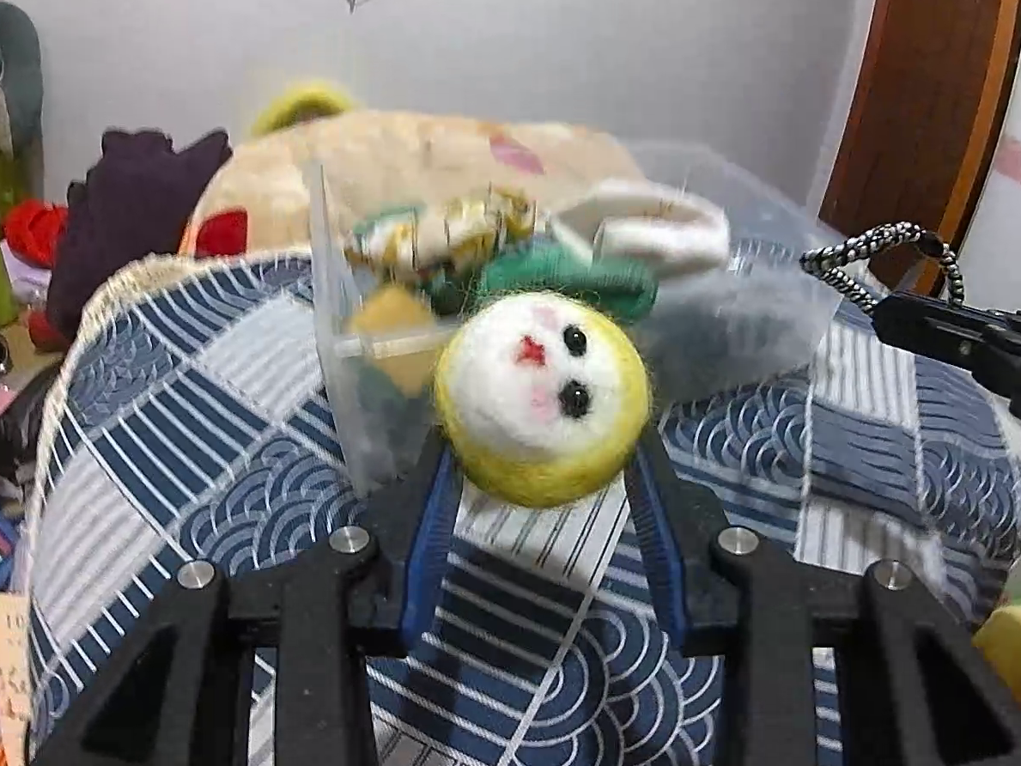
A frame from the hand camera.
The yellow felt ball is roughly 4.5cm across.
